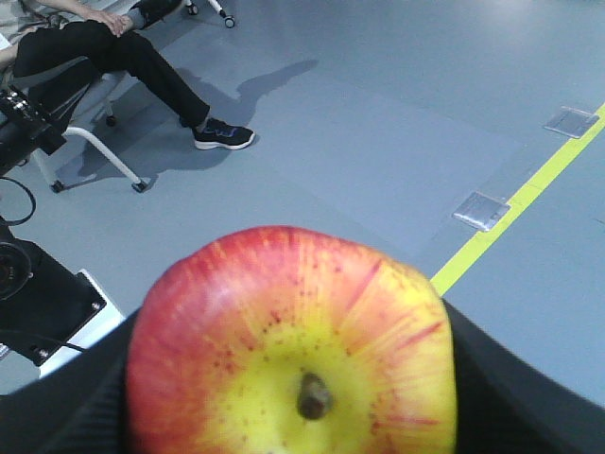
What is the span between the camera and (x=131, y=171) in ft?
7.191

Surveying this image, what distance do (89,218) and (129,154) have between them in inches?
16.18

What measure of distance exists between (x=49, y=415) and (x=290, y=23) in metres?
2.879

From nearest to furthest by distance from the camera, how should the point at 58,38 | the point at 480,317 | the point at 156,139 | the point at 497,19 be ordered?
the point at 480,317 < the point at 58,38 < the point at 497,19 < the point at 156,139

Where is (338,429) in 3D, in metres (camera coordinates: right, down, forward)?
(0.007, 0.042, 0.089)

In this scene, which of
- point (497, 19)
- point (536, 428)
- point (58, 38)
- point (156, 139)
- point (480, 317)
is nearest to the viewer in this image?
point (536, 428)

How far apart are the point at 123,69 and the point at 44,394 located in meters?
1.966

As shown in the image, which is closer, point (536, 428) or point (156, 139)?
point (536, 428)

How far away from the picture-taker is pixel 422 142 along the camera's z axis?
5.570 feet

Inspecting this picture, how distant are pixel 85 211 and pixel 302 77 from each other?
1183 mm

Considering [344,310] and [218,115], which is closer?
[344,310]

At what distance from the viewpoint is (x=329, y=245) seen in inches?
3.88

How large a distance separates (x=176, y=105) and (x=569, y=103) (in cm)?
147.6

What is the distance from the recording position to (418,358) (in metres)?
0.090

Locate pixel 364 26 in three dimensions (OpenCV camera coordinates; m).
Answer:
(0.320, -0.961, 2.437)

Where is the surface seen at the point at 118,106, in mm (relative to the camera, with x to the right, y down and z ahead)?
(-1054, -596, 2681)

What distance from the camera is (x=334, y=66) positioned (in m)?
2.256

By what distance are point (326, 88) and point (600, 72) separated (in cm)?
106.4

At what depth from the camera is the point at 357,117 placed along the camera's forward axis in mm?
1926

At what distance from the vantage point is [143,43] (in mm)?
1798

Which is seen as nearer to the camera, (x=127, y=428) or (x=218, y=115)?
(x=127, y=428)

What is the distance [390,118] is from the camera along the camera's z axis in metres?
1.852

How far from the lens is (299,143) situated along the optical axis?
6.349 ft
